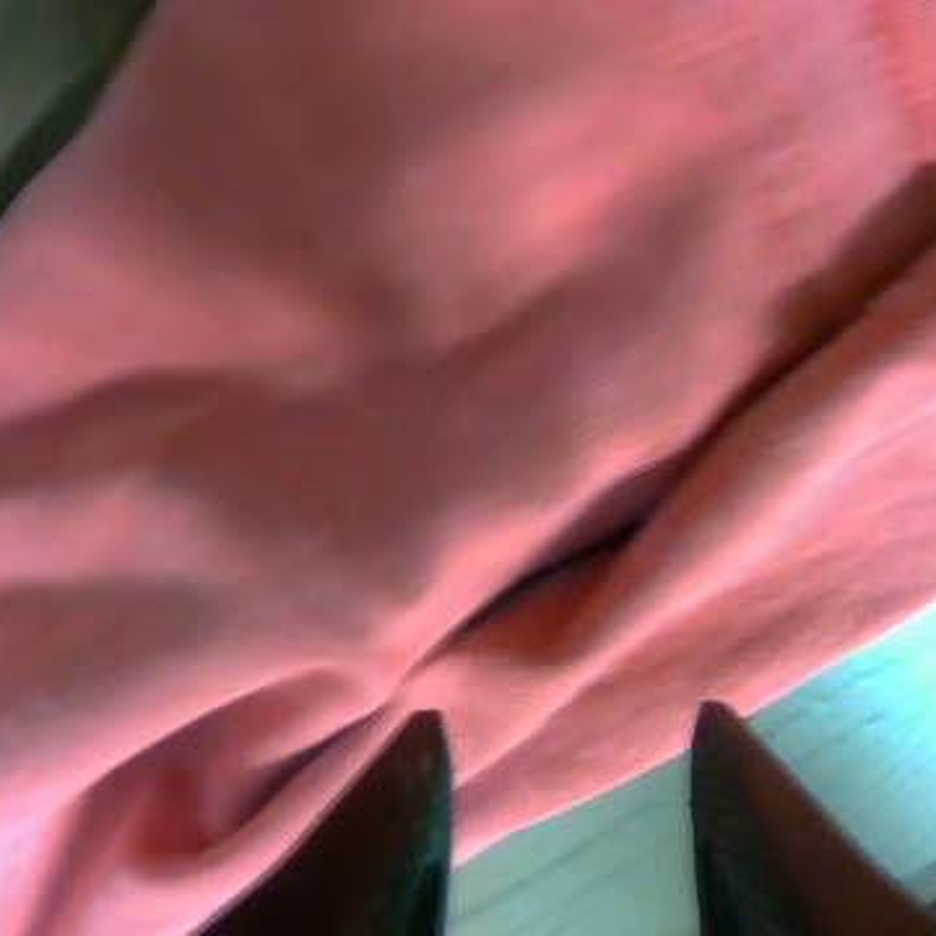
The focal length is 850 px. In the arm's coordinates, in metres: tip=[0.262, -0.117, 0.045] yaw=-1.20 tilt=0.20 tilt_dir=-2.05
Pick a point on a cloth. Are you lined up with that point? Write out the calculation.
Cloth: at (529, 347)
Going straight down, the gripper lands at: (524, 514)
Offset right in the picture ≈ 0.002 m
Offset up in the picture ≈ 0.027 m
Picture right, in the arm's axes = (cos(yaw), sin(yaw)) = (cos(-1.20), sin(-1.20)) = (0.362, -0.932)
Picture up, in the arm's axes = (-sin(yaw), cos(yaw)) = (0.932, 0.362)
Move = offset right · picture right + offset up · picture up = 0.002 · (0.362, -0.932) + 0.027 · (0.932, 0.362) = (0.026, 0.008) m
Goal = tip + move = (0.262, -0.117) + (0.026, 0.008) = (0.288, -0.109) m
Length of the move = √(0.026² + 0.008²) = 0.027 m
Lined up (within 0.02 m)? 0.027 ≥ 0.02, so no
